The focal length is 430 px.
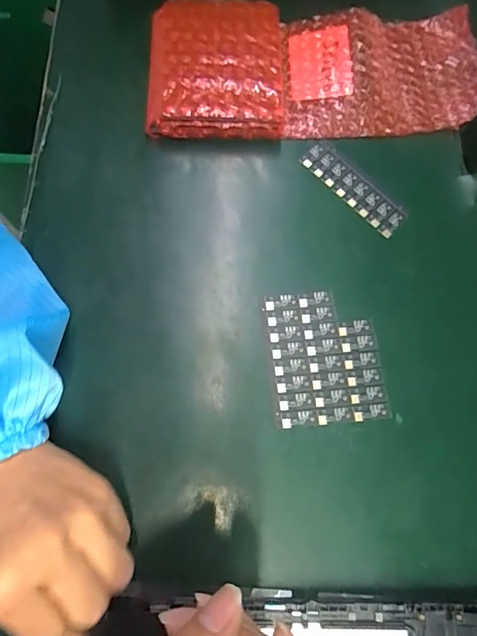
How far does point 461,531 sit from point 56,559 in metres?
0.241

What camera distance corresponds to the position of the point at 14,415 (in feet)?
0.742

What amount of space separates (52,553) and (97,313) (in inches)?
6.09

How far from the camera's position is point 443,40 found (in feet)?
1.279

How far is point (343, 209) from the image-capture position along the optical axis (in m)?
0.341

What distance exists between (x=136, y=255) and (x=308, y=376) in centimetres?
15.3

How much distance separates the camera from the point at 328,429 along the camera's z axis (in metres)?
0.293

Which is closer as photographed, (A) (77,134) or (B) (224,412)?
(B) (224,412)

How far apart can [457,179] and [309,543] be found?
0.292 meters

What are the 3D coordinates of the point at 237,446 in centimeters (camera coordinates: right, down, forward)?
(-0.1, 8.7, 28.7)

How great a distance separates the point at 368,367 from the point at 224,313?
0.108m

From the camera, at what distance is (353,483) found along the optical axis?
28.5 centimetres

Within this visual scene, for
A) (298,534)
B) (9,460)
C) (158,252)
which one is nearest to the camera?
(9,460)

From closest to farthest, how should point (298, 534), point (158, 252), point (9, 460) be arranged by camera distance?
point (9, 460) → point (298, 534) → point (158, 252)

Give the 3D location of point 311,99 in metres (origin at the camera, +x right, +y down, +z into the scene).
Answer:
(0.059, -0.179, 0.360)

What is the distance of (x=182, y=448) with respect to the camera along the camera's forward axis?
0.925ft

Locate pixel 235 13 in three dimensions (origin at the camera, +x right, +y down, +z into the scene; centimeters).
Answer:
(-0.3, -25.1, 35.8)

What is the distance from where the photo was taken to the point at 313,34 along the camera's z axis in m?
0.379

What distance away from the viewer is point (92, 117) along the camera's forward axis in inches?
13.91

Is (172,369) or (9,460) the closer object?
(9,460)

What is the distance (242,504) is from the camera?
0.279m

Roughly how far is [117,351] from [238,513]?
0.442 feet

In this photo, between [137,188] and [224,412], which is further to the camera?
[137,188]
